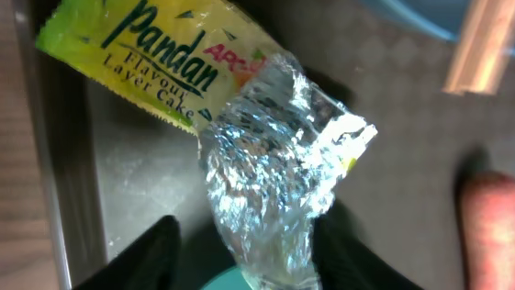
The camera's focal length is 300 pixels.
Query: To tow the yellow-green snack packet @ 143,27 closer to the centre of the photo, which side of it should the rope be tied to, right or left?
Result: right
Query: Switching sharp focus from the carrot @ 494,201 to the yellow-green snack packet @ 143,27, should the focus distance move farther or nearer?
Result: nearer
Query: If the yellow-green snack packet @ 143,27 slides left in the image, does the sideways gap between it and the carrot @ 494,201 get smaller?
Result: no
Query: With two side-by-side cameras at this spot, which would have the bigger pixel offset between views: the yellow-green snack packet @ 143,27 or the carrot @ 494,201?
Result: the yellow-green snack packet
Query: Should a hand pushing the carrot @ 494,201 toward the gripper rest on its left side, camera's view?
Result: no
